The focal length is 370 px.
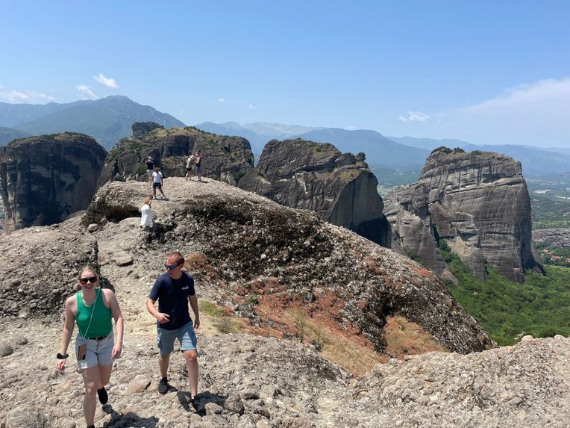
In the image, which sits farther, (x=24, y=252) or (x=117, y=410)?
(x=24, y=252)

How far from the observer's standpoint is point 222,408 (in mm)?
8325

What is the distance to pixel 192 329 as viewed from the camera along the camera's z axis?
796 centimetres

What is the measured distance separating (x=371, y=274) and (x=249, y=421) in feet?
55.6

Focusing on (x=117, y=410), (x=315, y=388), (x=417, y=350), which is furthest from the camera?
(x=417, y=350)

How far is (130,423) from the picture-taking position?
7393 mm

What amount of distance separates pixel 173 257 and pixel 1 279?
10.1m

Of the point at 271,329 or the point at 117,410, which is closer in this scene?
the point at 117,410

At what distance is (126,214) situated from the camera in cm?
2552

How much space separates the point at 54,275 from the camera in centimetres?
1410

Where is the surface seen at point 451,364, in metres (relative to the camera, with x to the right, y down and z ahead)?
(5.08, 4.60, 11.36)

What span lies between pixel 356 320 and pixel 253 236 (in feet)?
26.6

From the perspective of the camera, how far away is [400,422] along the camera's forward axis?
364 inches

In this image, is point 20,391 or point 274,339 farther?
point 274,339

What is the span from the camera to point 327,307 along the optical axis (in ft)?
68.0

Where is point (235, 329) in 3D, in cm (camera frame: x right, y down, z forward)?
(-190, 443, 1410)

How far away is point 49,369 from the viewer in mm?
9910

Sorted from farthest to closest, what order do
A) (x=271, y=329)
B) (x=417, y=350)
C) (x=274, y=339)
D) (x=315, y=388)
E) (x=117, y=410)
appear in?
(x=417, y=350)
(x=271, y=329)
(x=274, y=339)
(x=315, y=388)
(x=117, y=410)

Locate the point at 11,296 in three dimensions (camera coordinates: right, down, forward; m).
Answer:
(-9.78, 2.97, 13.14)

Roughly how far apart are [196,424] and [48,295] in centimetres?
931

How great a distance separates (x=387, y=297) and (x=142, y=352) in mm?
16002

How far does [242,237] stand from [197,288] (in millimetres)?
5845

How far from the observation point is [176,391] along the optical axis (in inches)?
329
